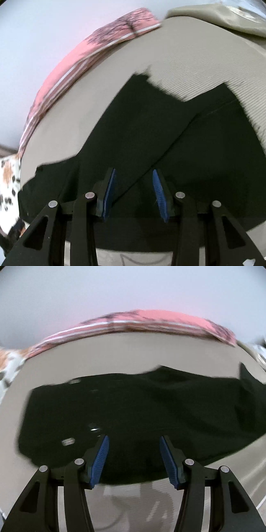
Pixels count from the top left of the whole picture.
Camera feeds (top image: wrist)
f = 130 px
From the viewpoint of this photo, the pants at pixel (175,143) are 15 cm away.
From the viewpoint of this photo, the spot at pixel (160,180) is 10 cm away.
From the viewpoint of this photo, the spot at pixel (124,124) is 20 cm away.
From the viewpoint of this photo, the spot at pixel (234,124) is 12 cm away.
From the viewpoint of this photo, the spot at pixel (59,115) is 38 cm away.
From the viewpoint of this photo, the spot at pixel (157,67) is 22 cm away.
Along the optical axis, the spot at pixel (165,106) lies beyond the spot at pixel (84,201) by 11 cm.
